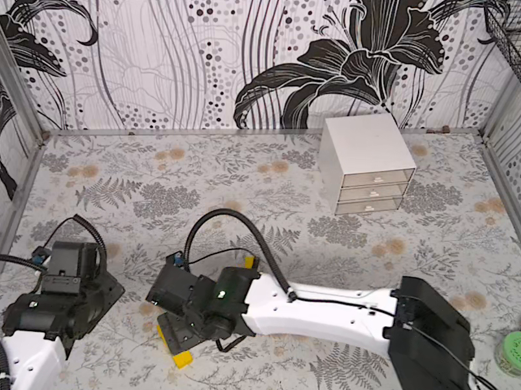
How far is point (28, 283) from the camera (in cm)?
96.9
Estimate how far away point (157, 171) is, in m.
1.158
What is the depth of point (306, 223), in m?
1.063
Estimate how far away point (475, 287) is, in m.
0.952
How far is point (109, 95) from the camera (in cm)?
118.4
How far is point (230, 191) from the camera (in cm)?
112.2
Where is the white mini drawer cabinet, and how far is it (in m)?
(367, 165), 0.978 m
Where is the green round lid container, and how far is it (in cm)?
(518, 353), 82.1 cm
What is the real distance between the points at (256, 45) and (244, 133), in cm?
26.3
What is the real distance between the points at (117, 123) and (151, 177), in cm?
21.1
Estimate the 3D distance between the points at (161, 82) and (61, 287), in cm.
66.0
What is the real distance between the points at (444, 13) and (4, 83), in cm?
100.4
